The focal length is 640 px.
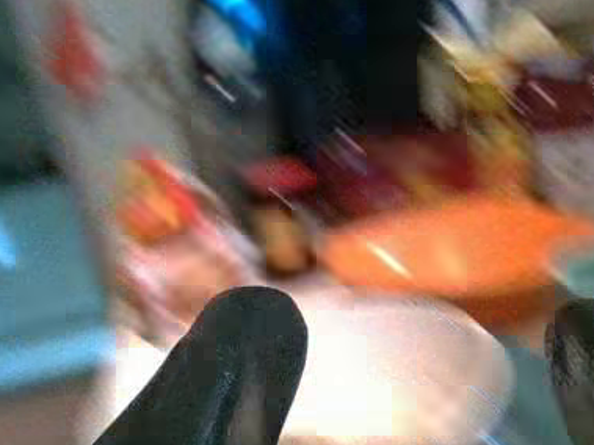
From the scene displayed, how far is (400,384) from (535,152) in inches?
13.58

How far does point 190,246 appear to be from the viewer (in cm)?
51.6

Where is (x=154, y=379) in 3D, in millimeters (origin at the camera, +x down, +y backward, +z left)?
(18, -74, 16)

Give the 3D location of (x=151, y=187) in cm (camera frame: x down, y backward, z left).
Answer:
(-2.7, -51.3, 11.2)

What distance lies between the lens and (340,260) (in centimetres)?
47.5

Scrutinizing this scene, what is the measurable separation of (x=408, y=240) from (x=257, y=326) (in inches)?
17.32

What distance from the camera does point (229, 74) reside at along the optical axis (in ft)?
2.019

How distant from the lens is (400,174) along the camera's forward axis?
54.1cm

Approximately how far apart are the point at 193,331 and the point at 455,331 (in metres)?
0.215

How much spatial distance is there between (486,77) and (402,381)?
0.439 m

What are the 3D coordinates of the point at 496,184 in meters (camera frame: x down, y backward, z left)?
(-0.035, -0.558, -0.179)

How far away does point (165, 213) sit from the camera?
0.503 metres

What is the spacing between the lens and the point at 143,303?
496 millimetres

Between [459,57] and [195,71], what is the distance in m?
0.288

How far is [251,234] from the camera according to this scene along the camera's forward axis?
1.966 feet

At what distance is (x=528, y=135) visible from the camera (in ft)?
1.836

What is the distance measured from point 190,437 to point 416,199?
0.498 meters

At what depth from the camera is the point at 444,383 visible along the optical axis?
0.902ft
